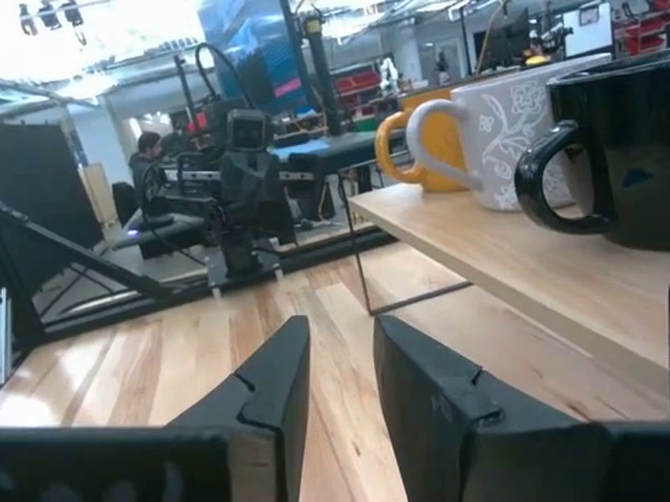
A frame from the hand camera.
Taking depth into account, what's the distance between the spot at pixel (522, 331) and the spot at pixel (316, 248)?
A. 79 cm B. 43 cm
Answer: B.
Taking depth into account, what's the distance between the spot at pixel (59, 42) and the spot at pixel (559, 368)?
A. 1509 cm B. 850 cm C. 479 cm
Answer: C.
Taking depth into account, what's the distance between the spot at pixel (478, 236) and the spot at pixel (413, 416)?
A. 8 cm B. 43 cm C. 24 cm D. 14 cm
Answer: C.
What distance separates the spot at pixel (59, 42) from the camera?
A. 384 cm B. 258 cm
Answer: A.
How far back from the spot at pixel (559, 368) is the spot at pixel (388, 70) along the optical axis?
A. 408 cm B. 584 cm
Answer: A.
I'm trying to tell which is farther from the camera, the spot at pixel (522, 331) or the spot at pixel (478, 236).
A. the spot at pixel (478, 236) B. the spot at pixel (522, 331)
Answer: B.
From where this photo was taken, how far away is the spot at pixel (413, 416)?
A. 8 cm B. 5 cm C. 4 cm
Answer: A.
camera to the spot at pixel (316, 248) distance pls
A. 37 cm B. 55 cm C. 82 cm D. 121 cm
Answer: C.
